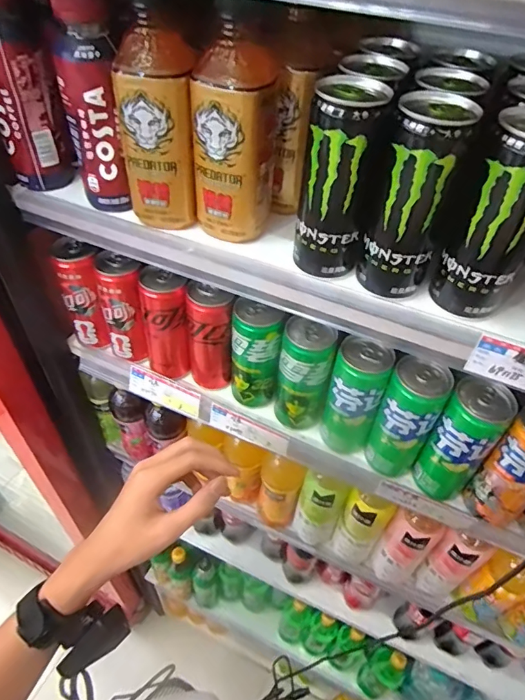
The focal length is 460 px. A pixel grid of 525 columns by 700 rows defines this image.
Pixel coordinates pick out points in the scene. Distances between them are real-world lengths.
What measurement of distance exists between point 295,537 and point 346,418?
314 mm

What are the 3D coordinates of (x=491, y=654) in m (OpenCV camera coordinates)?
(0.410, 0.547, 0.830)

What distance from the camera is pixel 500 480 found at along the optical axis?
44.8cm

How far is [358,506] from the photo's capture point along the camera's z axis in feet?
1.924

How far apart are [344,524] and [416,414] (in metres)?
0.275

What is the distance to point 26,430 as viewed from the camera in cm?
104.2

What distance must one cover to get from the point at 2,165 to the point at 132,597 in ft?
4.533

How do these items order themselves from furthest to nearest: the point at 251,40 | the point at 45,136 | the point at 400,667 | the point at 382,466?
the point at 400,667
the point at 382,466
the point at 45,136
the point at 251,40

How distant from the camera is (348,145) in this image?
1.029ft

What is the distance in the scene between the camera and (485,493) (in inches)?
18.36

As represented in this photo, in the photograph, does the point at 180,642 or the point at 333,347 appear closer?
the point at 333,347

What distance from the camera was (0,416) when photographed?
2028 mm

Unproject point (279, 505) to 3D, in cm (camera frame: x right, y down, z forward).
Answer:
(2.5, 23.0, 68.5)

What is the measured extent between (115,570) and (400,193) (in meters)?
0.389

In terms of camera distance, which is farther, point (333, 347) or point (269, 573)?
point (269, 573)

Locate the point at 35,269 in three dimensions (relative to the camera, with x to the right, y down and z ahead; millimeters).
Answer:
(-282, -100, 575)

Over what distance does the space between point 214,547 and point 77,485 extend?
0.376 meters

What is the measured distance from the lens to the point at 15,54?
0.392 m

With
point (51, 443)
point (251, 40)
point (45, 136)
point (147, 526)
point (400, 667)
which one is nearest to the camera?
point (251, 40)

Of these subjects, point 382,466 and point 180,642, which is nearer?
point 382,466

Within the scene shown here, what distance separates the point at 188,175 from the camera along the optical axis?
40.5 cm

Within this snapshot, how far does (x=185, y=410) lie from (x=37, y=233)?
275mm

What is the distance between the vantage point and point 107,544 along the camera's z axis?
1.345ft
